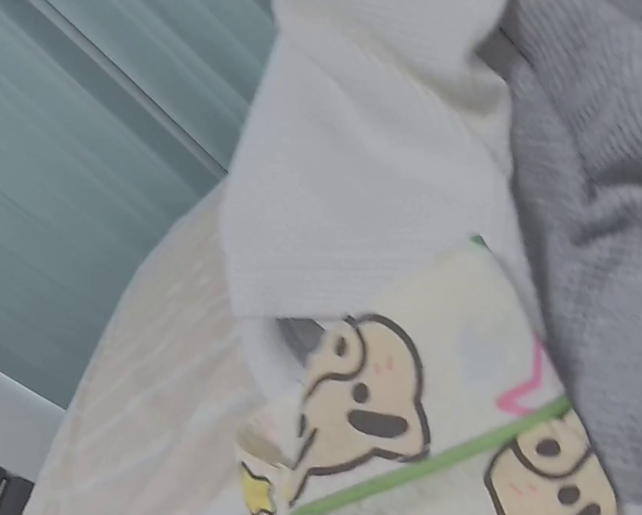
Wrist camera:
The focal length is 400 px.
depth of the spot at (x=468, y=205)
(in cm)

Approx. 9.3 centimetres

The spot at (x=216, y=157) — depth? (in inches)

Approx. 50.3 inches

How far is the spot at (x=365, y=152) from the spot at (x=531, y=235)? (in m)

Approx. 0.051 metres

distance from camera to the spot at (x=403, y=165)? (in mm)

Approx. 106 millimetres

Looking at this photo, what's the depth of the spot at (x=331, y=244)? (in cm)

Approx. 11.9 centimetres

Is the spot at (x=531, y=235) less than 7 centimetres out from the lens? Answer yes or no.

No

